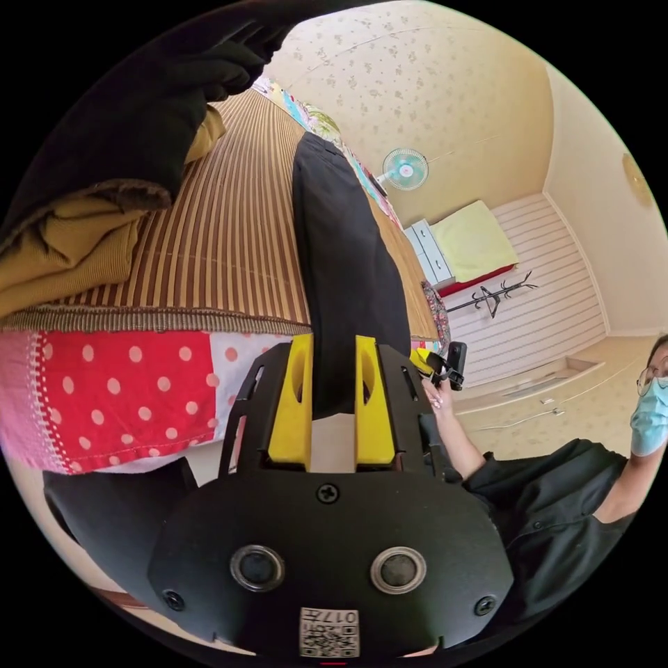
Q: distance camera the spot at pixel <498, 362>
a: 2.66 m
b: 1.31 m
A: a
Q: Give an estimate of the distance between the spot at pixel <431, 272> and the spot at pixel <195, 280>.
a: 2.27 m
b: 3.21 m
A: b
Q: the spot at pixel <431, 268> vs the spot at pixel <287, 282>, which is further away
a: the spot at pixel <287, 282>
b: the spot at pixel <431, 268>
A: b
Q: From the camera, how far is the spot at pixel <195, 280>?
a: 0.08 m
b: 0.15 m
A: b
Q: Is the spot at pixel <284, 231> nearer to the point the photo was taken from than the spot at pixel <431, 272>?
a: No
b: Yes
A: b
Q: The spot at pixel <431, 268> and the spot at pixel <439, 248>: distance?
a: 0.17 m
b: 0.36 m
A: b
